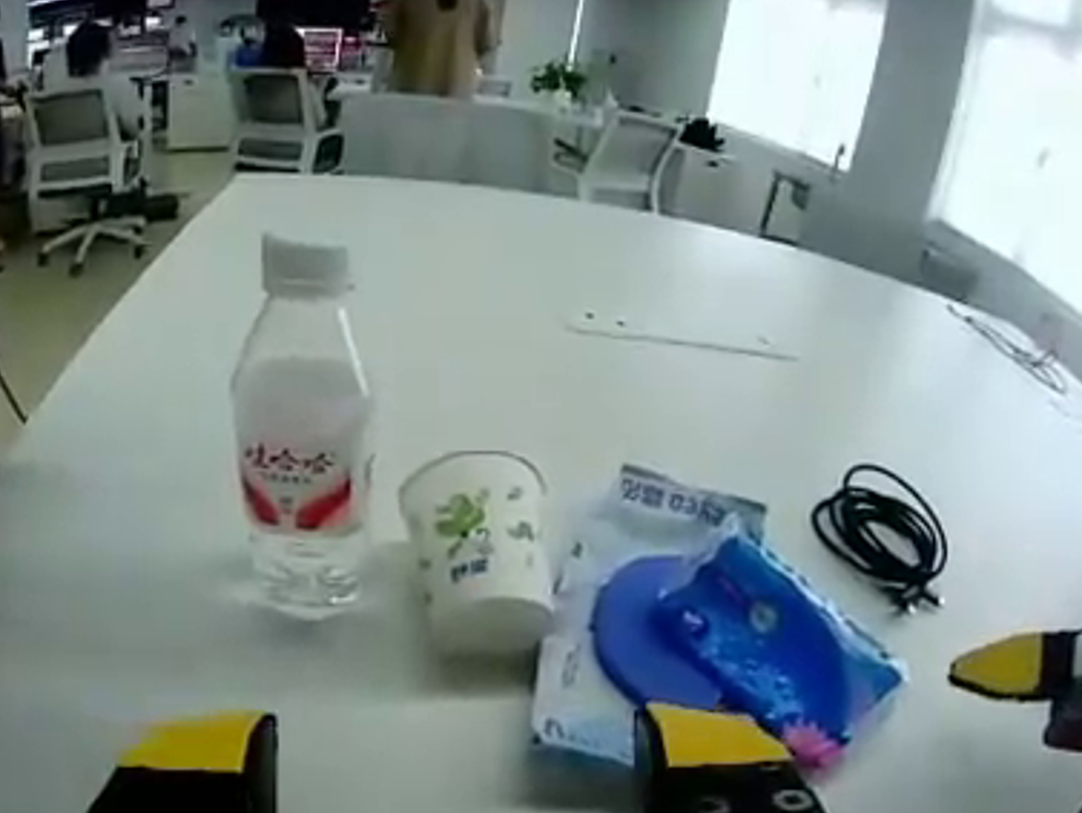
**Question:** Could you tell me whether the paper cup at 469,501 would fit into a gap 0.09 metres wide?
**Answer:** yes

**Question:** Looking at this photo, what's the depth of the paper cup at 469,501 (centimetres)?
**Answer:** Looks like 26.5 centimetres.

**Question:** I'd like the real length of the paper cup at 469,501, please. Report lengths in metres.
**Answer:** Somewhere around 0.091 metres.

